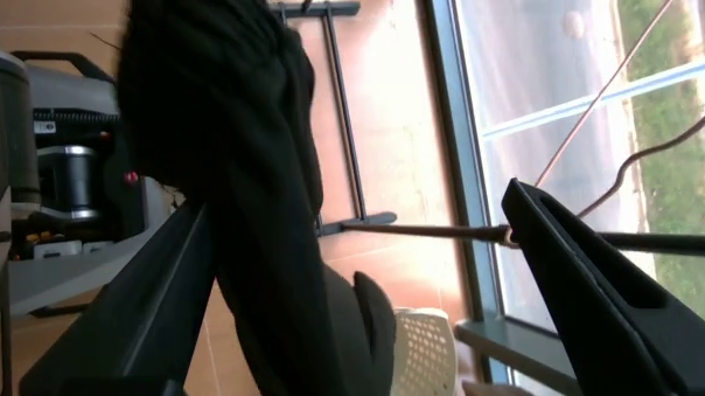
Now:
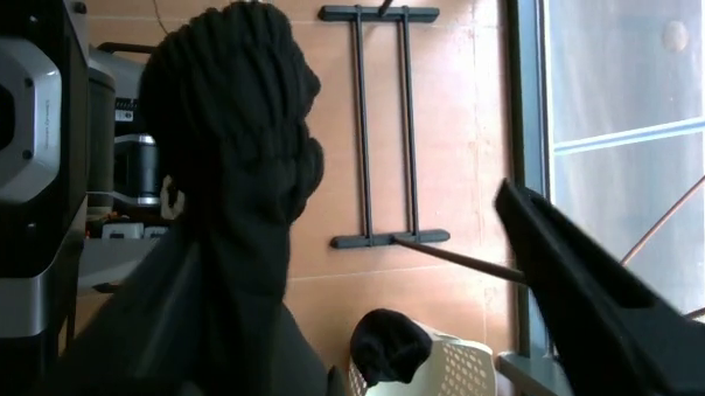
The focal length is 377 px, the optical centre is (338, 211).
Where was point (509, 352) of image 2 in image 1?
[465, 319]
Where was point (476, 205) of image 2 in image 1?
[418, 185]
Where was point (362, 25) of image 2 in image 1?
[287, 21]
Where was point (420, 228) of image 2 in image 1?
[368, 212]
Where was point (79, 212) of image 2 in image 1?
[2, 205]
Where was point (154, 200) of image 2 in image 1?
[91, 212]
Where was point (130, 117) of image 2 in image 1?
[52, 128]
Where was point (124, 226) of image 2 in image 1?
[59, 244]
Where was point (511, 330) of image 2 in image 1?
[464, 299]
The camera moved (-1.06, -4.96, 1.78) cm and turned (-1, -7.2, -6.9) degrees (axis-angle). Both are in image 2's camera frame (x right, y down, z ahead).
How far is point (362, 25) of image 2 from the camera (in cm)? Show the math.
Match in image 1: (287, 21)
Lens distortion: small
Corrected for the turn = (287, 21) rotated by (1, 7.2, 6.9) degrees = (358, 12)
Shift in y = 12 - 25 = -13 px
Pixels from centre = 12 - 211 = -199 px
Depth = (focal length × move down - pixels from centre × move ahead) / shift = (377 × (-4.96) - (-199) × 1.78) / (-13) = (-1869.92 - (-354.22)) / (-13) = -1515.7 / (-13) = 116.6 cm
